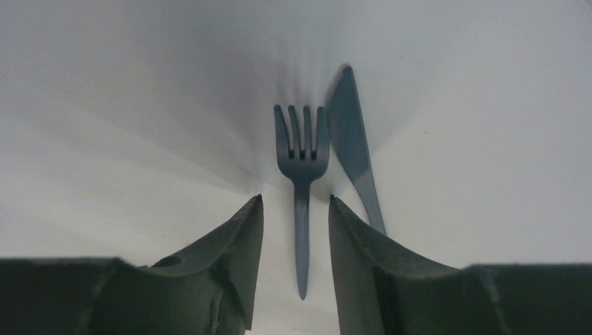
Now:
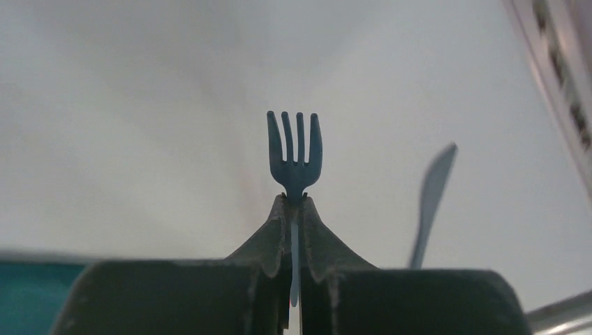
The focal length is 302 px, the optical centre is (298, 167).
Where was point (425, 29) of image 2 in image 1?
out of view
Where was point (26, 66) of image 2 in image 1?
out of view
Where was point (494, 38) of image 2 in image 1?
out of view
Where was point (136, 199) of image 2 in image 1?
[37, 224]
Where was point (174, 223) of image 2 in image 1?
[89, 239]
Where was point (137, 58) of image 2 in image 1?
out of view
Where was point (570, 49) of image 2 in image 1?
out of view
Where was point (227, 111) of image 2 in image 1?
[21, 114]
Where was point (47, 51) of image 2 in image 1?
out of view
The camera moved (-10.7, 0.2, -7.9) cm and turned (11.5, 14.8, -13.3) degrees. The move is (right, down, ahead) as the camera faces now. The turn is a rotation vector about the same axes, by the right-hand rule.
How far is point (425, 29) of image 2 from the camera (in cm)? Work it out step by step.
Match in image 1: out of view, so can't triangulate
Depth by eye ≈ 15.9 cm
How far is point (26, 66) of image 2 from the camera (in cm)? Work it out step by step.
Match in image 1: out of view, so can't triangulate
Depth by eye ≈ 17.3 cm
